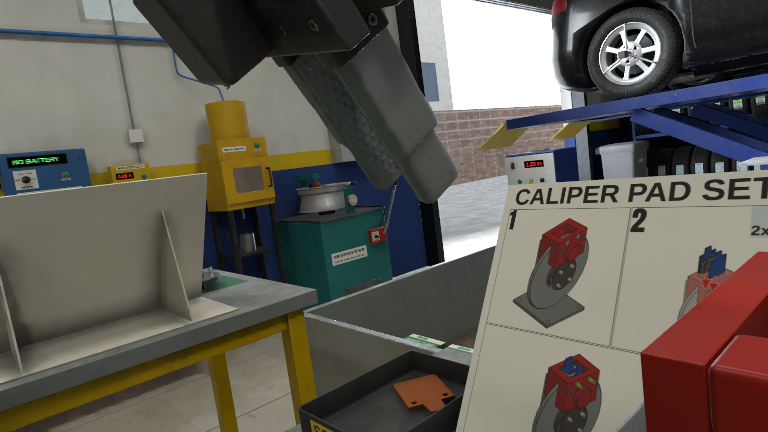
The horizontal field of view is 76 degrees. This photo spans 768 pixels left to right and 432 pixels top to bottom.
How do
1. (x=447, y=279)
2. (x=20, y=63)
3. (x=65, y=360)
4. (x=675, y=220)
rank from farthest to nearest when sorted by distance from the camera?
(x=20, y=63) → (x=447, y=279) → (x=65, y=360) → (x=675, y=220)

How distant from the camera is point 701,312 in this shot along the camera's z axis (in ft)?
0.442

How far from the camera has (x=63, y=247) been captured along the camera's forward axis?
831 mm

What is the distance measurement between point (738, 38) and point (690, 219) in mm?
3688

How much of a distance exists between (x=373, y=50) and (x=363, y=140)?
0.190 ft

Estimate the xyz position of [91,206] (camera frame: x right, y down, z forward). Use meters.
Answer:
(-0.490, -0.016, 0.827)

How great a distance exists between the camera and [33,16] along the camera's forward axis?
275.6cm

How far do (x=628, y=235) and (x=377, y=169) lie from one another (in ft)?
1.057

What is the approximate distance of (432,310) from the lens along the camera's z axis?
1608 millimetres

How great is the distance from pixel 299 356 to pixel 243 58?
37.16 inches

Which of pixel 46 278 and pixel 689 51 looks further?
pixel 689 51

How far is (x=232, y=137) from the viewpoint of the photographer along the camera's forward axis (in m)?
3.189

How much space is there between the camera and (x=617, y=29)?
12.472 ft

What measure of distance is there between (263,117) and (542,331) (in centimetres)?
346.6

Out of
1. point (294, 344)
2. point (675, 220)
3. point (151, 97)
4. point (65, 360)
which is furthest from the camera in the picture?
point (151, 97)

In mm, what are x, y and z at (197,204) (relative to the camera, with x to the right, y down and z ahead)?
(-362, -22, 957)

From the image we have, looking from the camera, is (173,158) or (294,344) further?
(173,158)

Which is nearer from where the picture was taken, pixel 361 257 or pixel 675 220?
pixel 675 220

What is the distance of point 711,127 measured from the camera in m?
3.768

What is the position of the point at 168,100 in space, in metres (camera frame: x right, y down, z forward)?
(-1.412, -0.757, 3.230)

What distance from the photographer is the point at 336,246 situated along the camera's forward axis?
330.0cm

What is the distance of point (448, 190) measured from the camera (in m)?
14.089

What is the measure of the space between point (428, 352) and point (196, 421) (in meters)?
1.768
